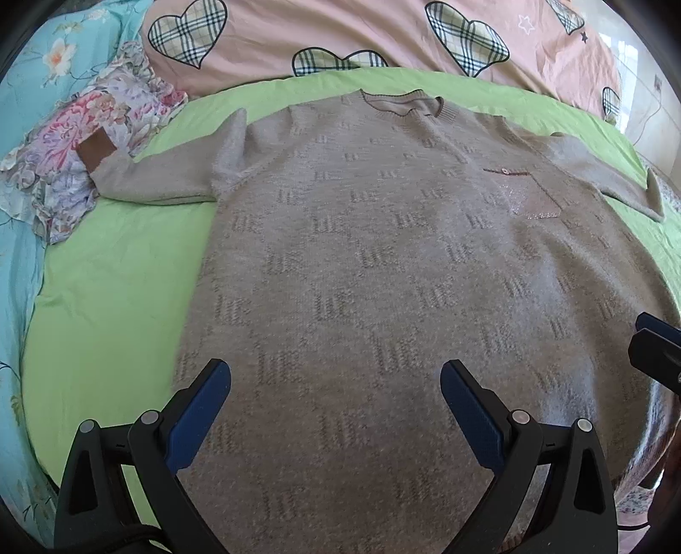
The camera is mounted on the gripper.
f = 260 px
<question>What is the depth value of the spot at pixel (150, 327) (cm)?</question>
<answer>17.7 cm, roughly.</answer>
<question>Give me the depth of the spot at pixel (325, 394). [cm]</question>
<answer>14.5 cm or so.</answer>
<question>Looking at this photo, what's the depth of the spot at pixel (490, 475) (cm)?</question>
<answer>Approximately 10.5 cm.</answer>
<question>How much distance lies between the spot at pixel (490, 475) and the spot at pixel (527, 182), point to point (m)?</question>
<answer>~0.329 m</answer>
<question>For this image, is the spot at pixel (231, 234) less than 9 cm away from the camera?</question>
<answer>no</answer>
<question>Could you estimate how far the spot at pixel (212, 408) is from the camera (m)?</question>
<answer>0.085 m or so.</answer>
